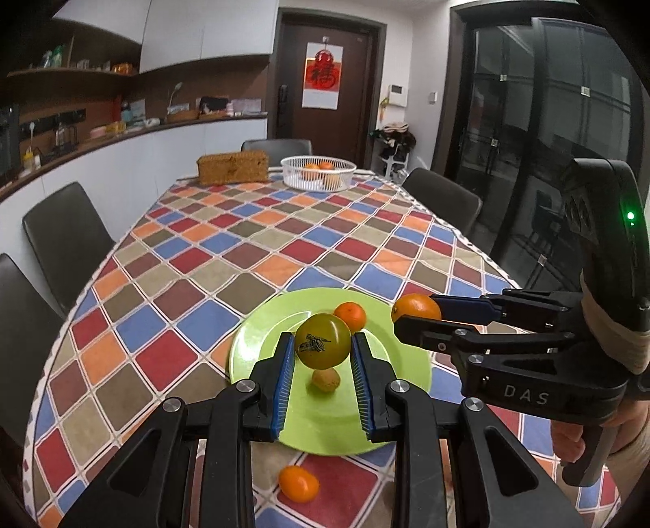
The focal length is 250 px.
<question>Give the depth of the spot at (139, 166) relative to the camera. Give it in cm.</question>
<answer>119.8cm.</answer>
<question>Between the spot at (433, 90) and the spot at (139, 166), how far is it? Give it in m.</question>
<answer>2.237m.</answer>
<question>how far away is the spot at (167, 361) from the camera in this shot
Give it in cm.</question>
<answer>24.2cm.</answer>
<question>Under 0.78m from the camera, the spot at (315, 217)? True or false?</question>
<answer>True.</answer>
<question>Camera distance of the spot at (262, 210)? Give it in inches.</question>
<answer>23.8in.</answer>
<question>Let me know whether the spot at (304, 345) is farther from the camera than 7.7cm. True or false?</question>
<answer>True.</answer>
